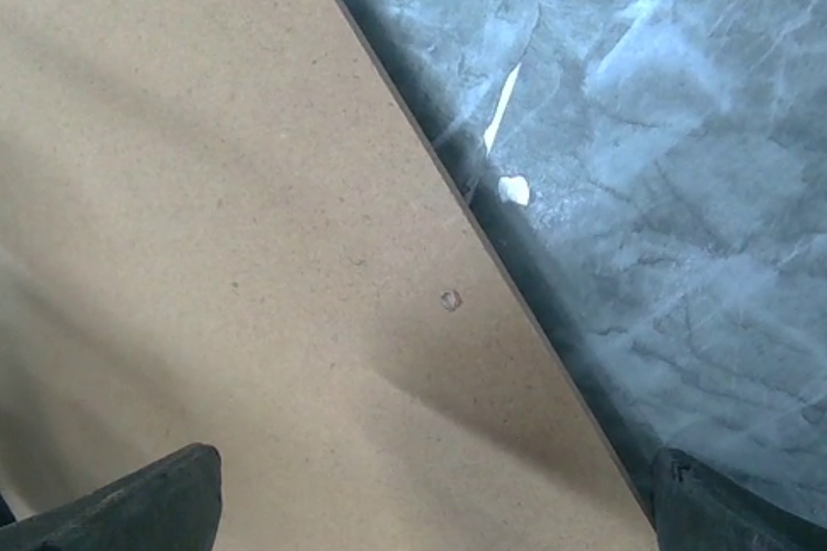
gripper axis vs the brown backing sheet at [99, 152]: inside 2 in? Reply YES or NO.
NO.
